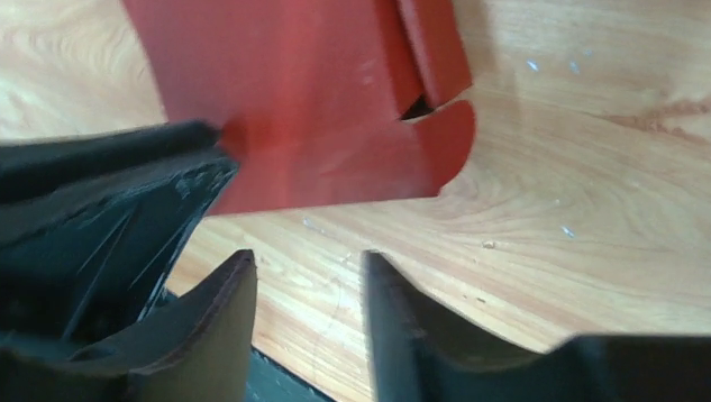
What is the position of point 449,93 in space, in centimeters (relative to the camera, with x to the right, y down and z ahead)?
(2.7, -3.1, 14.1)

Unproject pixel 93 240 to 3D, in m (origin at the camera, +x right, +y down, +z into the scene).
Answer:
(-0.084, 0.013, 0.146)

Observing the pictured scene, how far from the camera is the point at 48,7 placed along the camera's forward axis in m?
0.284

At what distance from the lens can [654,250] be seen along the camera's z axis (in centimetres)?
14.8

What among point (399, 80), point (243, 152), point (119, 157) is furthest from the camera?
point (243, 152)

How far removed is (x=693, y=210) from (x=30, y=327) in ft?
0.637

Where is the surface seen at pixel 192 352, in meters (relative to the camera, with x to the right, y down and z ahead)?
(-0.025, 0.023, 0.071)

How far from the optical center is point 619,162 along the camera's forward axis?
14.3cm

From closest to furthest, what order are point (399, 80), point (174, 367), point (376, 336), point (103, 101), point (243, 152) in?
point (174, 367) < point (376, 336) < point (399, 80) < point (243, 152) < point (103, 101)

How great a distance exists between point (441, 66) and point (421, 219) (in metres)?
0.069

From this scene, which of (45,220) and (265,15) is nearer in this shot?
(45,220)

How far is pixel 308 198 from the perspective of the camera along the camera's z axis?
0.171 m

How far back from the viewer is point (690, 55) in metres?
0.124

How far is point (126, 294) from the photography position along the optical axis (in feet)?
0.540

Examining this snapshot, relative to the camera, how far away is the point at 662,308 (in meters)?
0.154

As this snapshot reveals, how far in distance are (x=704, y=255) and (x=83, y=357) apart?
155 mm

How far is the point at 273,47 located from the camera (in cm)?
15.6

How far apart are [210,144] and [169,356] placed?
12.1 cm

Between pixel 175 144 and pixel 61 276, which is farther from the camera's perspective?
pixel 175 144

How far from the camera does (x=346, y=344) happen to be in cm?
25.4

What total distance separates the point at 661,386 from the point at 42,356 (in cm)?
16.0

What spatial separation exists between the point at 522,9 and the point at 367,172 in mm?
63
